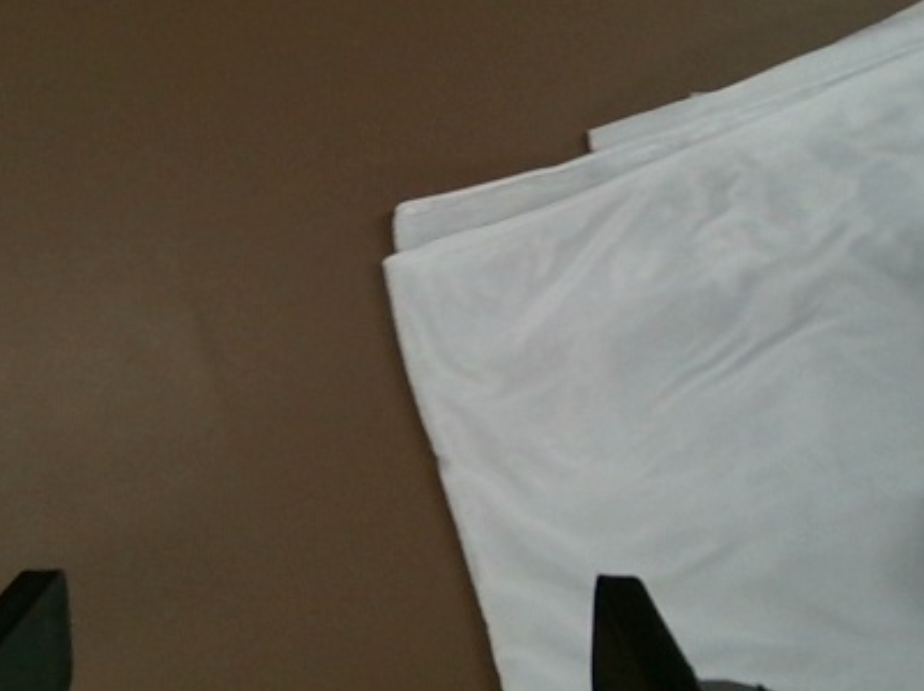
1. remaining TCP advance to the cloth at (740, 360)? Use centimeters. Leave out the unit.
32.3
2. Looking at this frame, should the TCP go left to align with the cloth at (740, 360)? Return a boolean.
False
